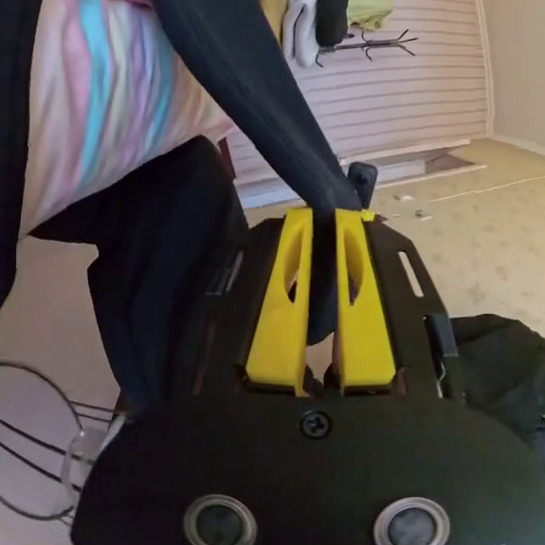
the surface at (379, 371)–the surface at (370, 69) distance: 2.4m
the surface at (383, 51)/the surface at (296, 23) farther from lens: The surface at (383, 51)
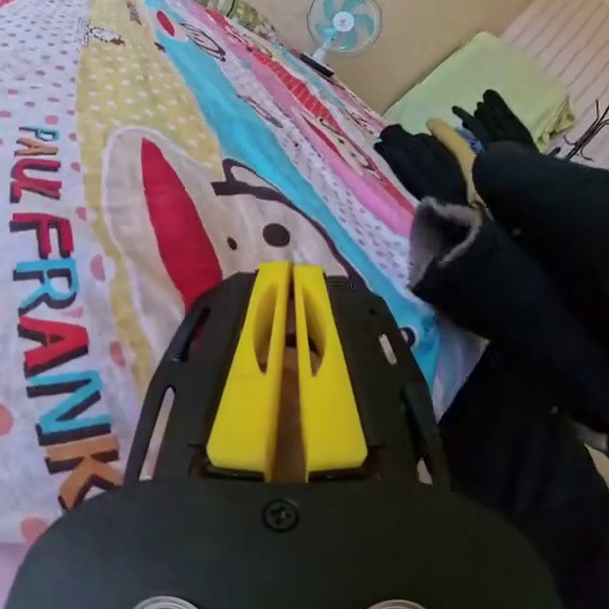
the surface at (245, 13)–the surface at (359, 344) distance: 1.5m
the surface at (113, 29)/the surface at (258, 426) farther from lens: The surface at (113, 29)
